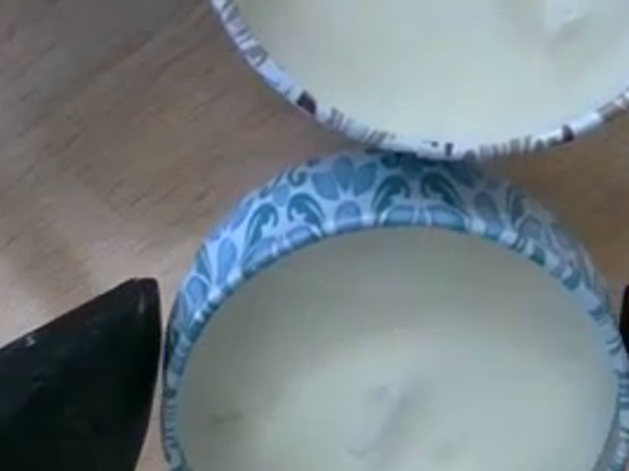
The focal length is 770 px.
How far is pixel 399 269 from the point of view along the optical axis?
9.2 centimetres

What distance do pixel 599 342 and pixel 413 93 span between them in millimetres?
38

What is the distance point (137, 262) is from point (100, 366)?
1.71 inches

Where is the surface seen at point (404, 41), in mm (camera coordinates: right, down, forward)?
(10, -22, 85)

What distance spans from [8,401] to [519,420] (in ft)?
0.200

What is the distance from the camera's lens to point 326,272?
92 mm

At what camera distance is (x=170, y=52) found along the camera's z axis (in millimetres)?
116

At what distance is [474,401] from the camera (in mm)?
97

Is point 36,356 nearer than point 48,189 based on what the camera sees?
Yes

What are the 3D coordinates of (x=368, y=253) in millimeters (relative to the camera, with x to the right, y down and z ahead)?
(6, 2, 91)

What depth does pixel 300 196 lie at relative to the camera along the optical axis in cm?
9.2

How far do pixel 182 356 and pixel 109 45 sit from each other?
5.2 centimetres

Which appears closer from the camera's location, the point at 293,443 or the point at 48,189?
the point at 293,443

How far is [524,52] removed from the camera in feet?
0.275

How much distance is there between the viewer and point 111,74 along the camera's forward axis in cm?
11.7

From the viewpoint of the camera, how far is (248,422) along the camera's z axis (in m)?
0.099

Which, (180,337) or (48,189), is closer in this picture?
(180,337)
